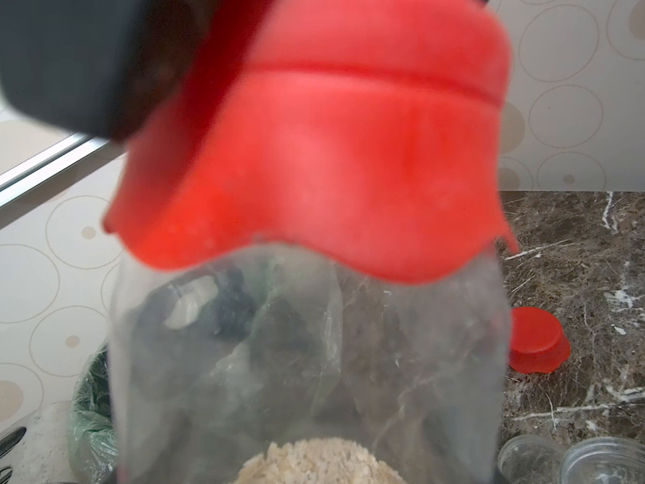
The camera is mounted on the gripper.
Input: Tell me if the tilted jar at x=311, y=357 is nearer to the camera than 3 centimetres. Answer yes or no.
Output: no
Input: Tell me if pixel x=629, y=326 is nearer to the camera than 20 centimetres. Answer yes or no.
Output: no
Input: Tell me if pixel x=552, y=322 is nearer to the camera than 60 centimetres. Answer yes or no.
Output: yes
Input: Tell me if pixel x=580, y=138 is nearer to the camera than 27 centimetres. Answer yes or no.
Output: no
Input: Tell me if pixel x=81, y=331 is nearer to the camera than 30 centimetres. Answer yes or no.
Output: no
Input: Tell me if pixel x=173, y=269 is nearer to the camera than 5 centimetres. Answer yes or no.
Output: no
